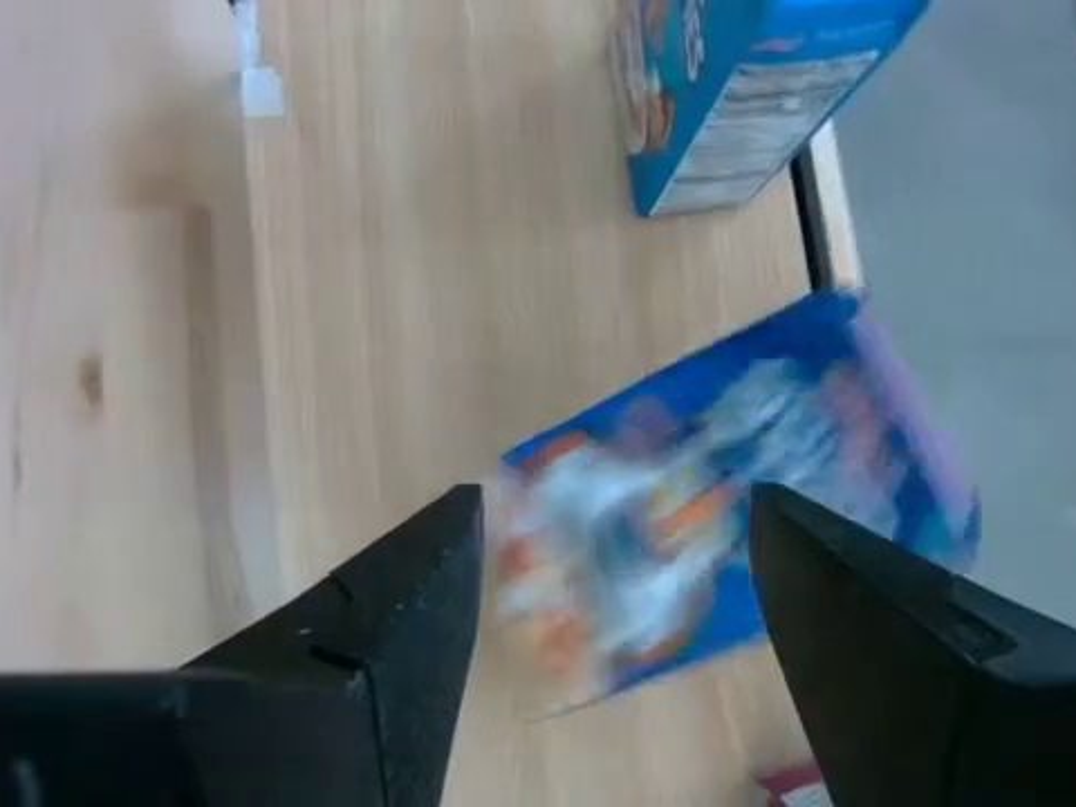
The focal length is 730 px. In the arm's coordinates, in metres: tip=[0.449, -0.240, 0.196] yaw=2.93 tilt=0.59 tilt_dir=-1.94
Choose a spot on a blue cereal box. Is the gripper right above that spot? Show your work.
Blue cereal box: pixel (736, 68)
Spot straight below the gripper: (542, 551)
Error right in the image ≈ 0.033 m
Error up in the image ≈ 0.105 m
Image right, in the arm's axes = (cos(yaw), sin(yaw)) = (cos(2.93), sin(2.93)) = (-0.978, 0.210)
Image up, in the arm's axes = (-sin(yaw), cos(yaw)) = (-0.210, -0.978)
Move = error right * image right + error up * image up = 0.033 * (-0.978, 0.210) + 0.105 * (-0.210, -0.978) = (-0.054, -0.096) m
New position = tip + move = (0.449, -0.240) + (-0.054, -0.096) = (0.395, -0.336) m
Length of the move = sqrt((-0.054)^2 + (-0.096)^2) = 0.110 m
Lined up (within 0.02 m)? 0.110 >= 0.02, so no
